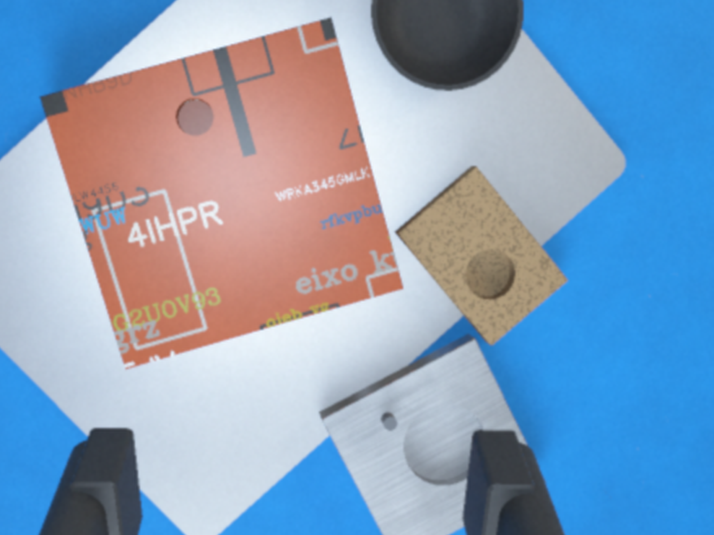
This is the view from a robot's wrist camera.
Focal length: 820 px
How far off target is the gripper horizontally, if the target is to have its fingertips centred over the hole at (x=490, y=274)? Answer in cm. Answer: 13.0 centimetres.
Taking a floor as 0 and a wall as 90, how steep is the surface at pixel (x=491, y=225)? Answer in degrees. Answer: 0 deg.
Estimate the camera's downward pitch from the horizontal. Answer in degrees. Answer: 79 deg.
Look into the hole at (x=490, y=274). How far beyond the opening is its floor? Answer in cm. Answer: 1.0 centimetres.
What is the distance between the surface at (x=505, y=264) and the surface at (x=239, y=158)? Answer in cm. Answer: 16.5 centimetres.
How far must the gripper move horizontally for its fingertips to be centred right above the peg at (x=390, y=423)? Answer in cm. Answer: 11.1 centimetres.
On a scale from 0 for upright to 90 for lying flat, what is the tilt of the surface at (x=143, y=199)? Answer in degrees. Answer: 90 deg.
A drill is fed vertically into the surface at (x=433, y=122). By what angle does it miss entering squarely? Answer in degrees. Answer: 0 deg.
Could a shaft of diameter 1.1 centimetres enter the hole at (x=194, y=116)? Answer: Yes.
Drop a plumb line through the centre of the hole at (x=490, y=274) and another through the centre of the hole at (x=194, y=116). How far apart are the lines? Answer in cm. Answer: 18.6 centimetres.
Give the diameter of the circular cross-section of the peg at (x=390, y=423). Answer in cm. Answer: 0.8 centimetres.
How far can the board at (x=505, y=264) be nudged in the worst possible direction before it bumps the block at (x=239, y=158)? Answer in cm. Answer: 0.6 centimetres.
